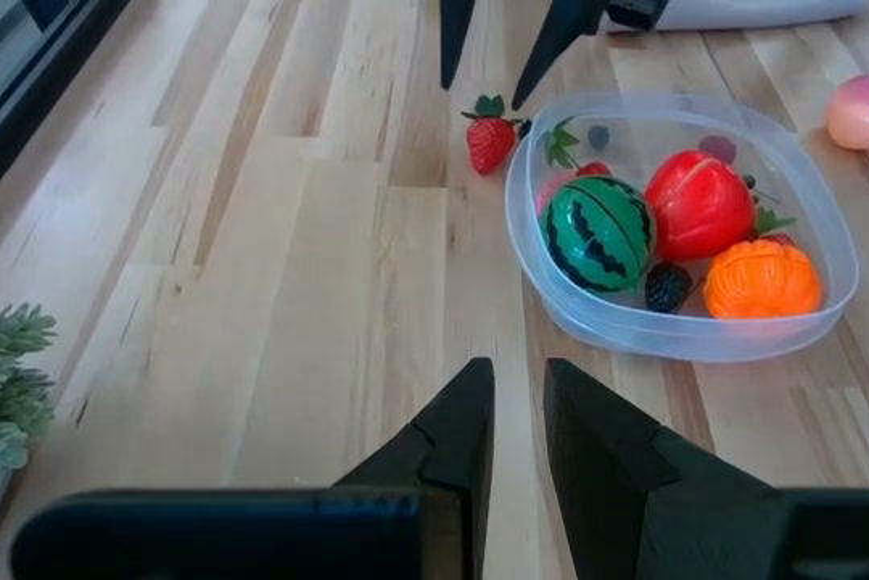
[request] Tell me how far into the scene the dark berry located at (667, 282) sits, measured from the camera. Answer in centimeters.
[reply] 27 centimeters
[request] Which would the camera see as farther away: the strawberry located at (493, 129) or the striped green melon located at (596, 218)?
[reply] the strawberry
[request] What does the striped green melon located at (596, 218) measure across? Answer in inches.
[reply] 2 inches
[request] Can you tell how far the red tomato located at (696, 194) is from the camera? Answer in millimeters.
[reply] 255 millimeters
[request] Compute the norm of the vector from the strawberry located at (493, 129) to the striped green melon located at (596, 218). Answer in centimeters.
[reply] 12 centimeters
